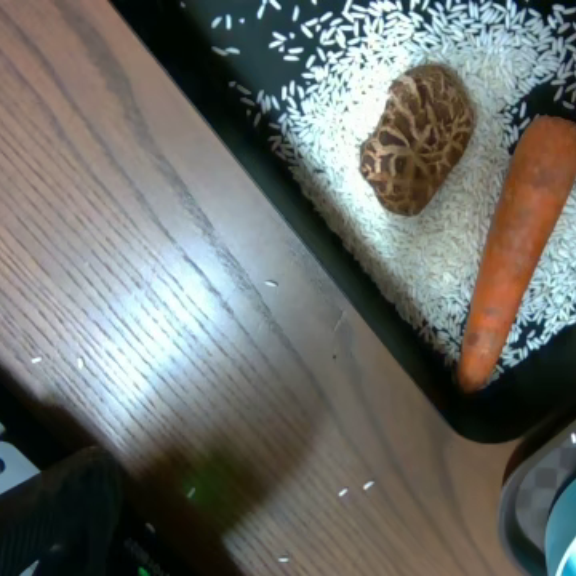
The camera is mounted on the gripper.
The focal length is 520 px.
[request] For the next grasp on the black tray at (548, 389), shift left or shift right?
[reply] Right
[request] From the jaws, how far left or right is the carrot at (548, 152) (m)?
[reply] Right 0.078 m
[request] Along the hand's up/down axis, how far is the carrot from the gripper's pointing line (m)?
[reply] Up 0.027 m
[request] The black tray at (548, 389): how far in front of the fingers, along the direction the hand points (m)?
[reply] 0.142 m
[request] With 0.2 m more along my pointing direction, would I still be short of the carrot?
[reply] No
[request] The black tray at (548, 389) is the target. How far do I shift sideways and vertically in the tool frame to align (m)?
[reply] Right 0.092 m, down 0.088 m
